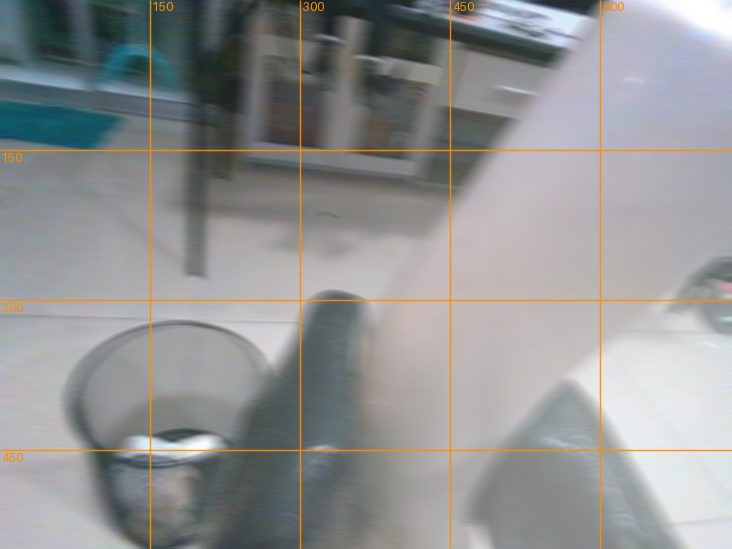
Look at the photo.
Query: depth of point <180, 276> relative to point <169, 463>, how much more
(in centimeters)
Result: 50.4 cm
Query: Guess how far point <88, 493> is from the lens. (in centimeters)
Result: 69.0 cm
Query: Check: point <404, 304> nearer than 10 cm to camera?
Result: Yes
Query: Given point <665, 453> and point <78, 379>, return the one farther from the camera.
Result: Point <665, 453>
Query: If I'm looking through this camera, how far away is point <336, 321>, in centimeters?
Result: 6.6 cm
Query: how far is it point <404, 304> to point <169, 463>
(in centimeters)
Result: 61.1 cm
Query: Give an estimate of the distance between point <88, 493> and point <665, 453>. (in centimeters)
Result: 103.8 cm
